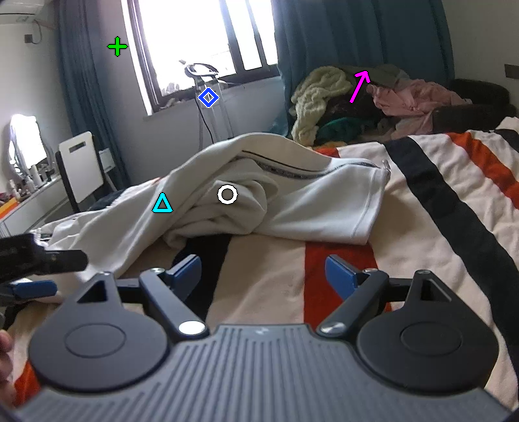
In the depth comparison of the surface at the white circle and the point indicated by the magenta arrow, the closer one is the surface at the white circle.
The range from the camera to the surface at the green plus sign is 138 cm.
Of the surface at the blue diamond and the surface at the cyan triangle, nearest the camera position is the surface at the cyan triangle.
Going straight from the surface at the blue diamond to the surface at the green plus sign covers 105 cm.
